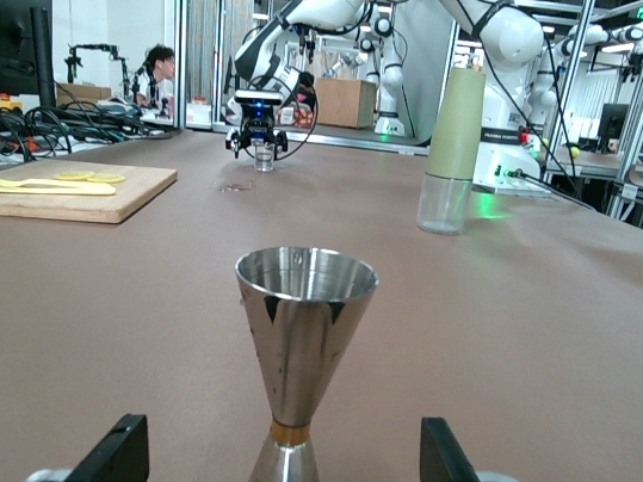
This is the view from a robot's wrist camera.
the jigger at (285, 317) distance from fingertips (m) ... 0.049
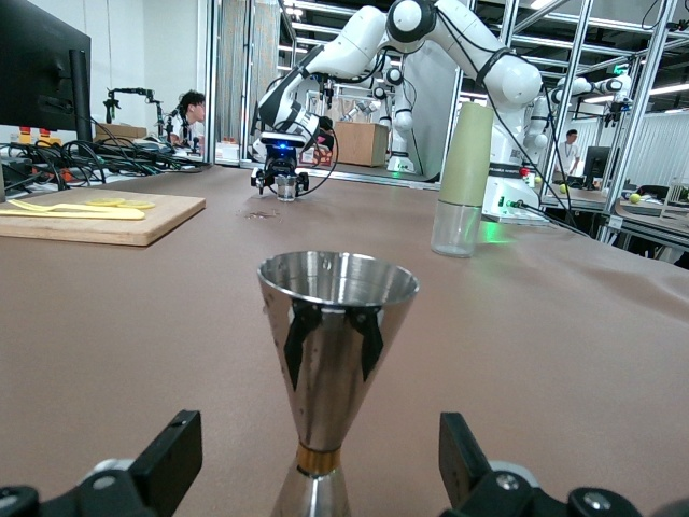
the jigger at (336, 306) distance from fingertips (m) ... 0.069
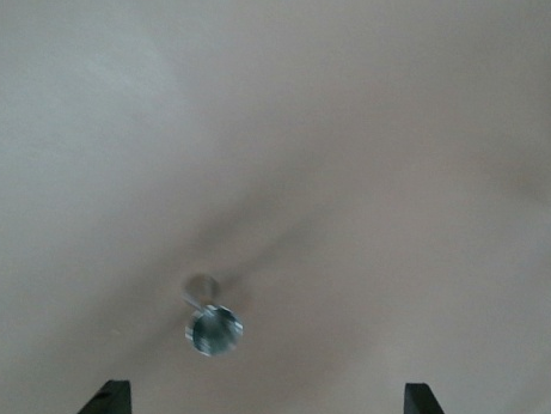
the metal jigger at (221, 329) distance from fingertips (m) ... 0.314
